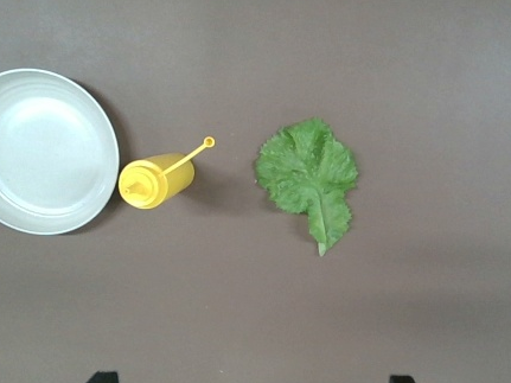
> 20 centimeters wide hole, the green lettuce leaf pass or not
yes
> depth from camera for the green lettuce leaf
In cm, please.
The z-distance from the camera to the green lettuce leaf is 56.9 centimeters.
